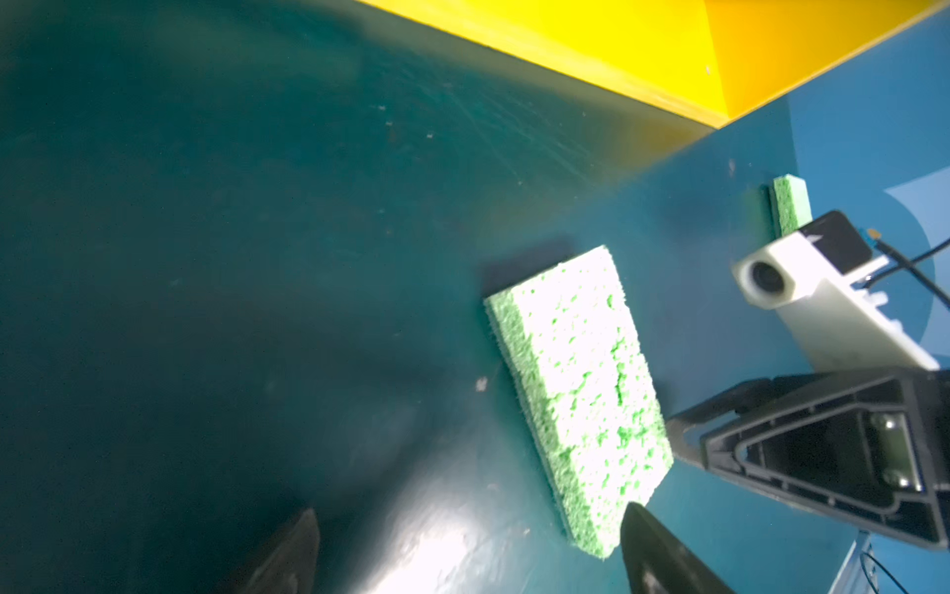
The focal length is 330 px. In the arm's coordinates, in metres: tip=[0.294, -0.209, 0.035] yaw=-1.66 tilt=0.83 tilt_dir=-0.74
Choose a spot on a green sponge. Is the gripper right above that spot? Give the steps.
Green sponge: at (562, 322)
Going straight down, the gripper lands at: (421, 486)
Gap right in the picture ~ 0.055 m
Gap up in the picture ~ 0.057 m
Picture right, in the arm's axes = (cos(yaw), sin(yaw)) = (cos(-1.66), sin(-1.66)) = (-0.089, -0.996)
Picture up, in the arm's axes = (-sin(yaw), cos(yaw)) = (0.996, -0.089)
Move = gap right * picture right + gap up * picture up = 0.055 * (-0.089, -0.996) + 0.057 * (0.996, -0.089) = (0.052, -0.060) m
New position = tip + move = (0.294, -0.209) + (0.052, -0.060) = (0.346, -0.269) m
Distance to move = sqrt(0.052**2 + (-0.060)**2) = 0.079 m
Lined up (within 0.02 m)? 0.079 >= 0.02, so no
